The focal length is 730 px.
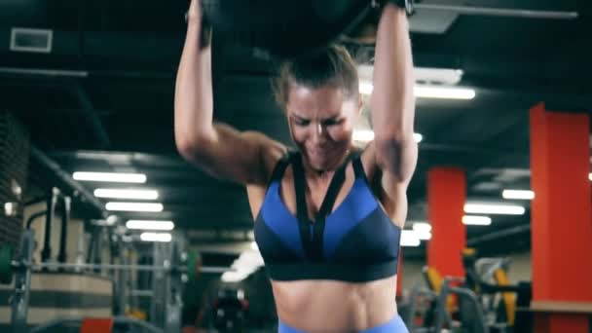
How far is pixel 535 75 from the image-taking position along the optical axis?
6602mm

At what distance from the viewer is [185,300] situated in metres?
18.3

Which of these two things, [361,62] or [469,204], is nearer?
[361,62]

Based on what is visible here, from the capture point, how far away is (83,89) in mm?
7090

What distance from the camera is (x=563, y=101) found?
6.99 m

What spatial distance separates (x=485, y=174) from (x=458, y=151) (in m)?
1.95

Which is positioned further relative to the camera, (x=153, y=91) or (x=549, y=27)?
(x=153, y=91)

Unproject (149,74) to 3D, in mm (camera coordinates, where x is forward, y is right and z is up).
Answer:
(6145, -1241, 779)

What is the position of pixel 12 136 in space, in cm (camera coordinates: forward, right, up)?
(773, -302, 32)

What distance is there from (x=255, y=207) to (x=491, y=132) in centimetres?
808

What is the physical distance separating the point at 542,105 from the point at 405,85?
21.4 feet

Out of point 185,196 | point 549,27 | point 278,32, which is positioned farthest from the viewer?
point 185,196

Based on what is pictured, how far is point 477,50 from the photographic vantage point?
21.2ft

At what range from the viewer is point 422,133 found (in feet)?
30.0

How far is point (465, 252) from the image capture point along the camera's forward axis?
21.4ft

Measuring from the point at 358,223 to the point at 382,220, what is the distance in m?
0.04

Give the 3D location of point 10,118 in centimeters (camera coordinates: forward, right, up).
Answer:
(768, -302, 51)

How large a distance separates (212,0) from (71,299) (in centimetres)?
629

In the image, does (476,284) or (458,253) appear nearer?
(476,284)

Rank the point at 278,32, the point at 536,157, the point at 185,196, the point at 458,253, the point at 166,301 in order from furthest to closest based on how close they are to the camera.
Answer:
the point at 185,196 → the point at 458,253 → the point at 536,157 → the point at 166,301 → the point at 278,32

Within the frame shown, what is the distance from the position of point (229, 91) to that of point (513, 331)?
3.65 m

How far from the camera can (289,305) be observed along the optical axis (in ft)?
4.38

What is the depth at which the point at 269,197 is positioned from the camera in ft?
4.37
